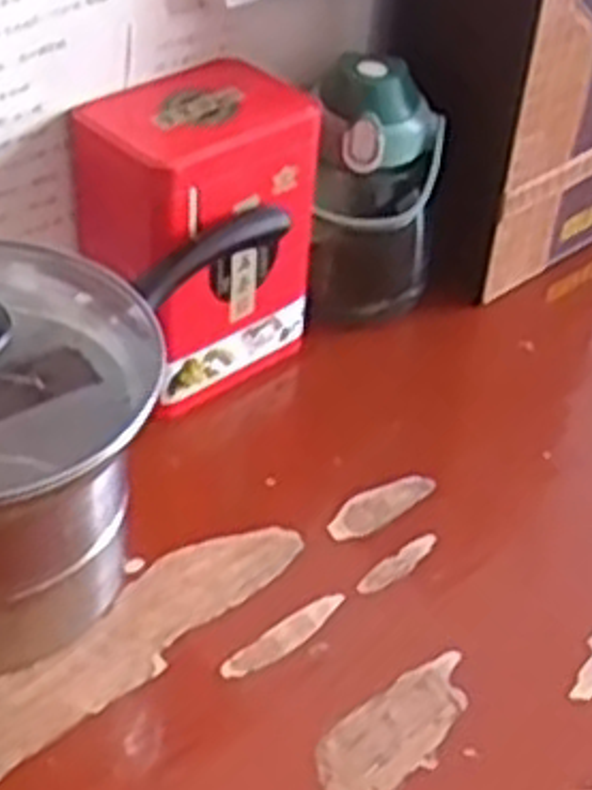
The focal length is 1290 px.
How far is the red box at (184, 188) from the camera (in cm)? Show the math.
Edge pixels: (193, 68), (193, 407)
True size ≈ 23.0 cm
Apparent size = 407 - 68 = 339 px
Depth = focal length × true size / apparent size = 1290 × 23.0 / 339 = 87.5 cm
